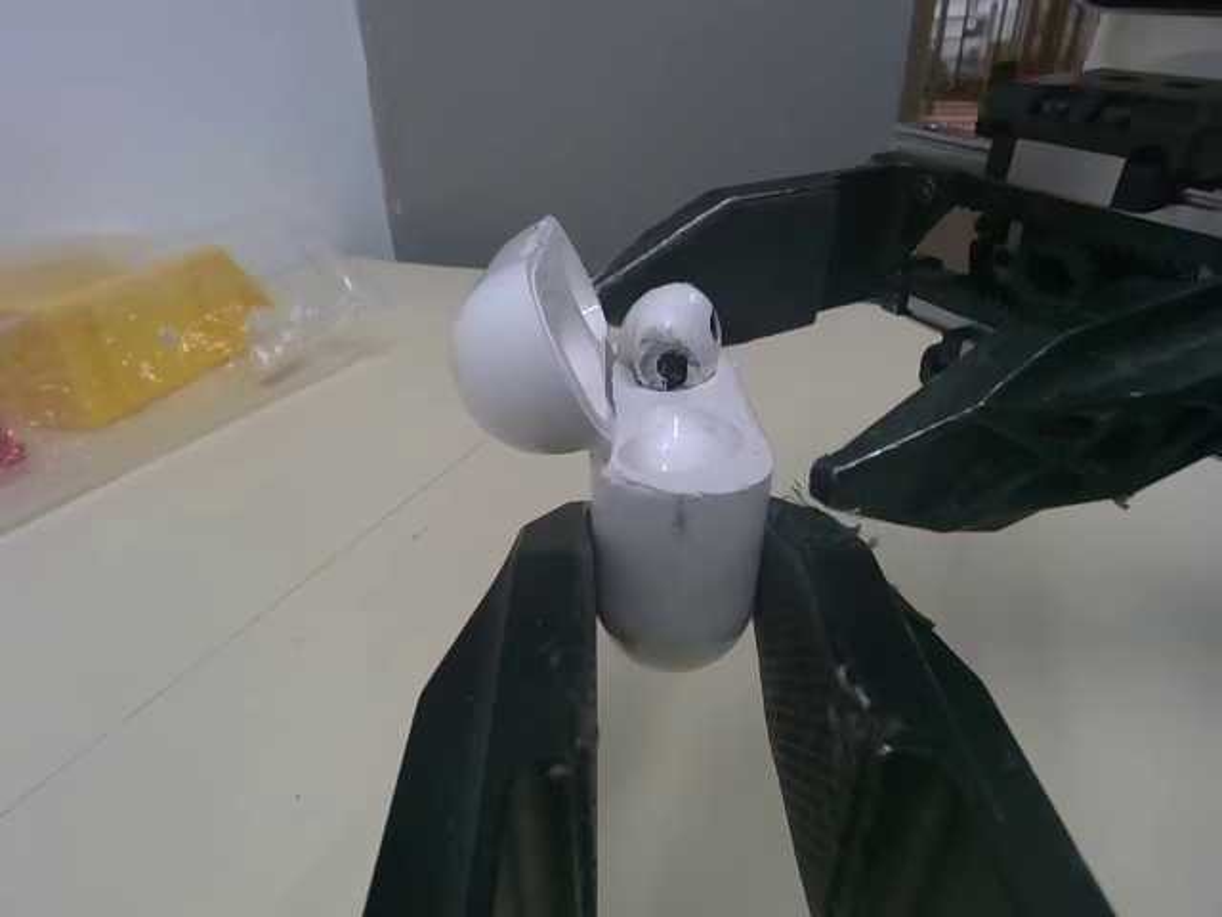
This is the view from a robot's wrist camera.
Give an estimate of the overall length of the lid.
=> 1.1 inches
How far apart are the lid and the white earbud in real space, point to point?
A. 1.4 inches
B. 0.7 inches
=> B. 0.7 inches
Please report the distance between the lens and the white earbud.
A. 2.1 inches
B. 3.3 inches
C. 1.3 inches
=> B. 3.3 inches
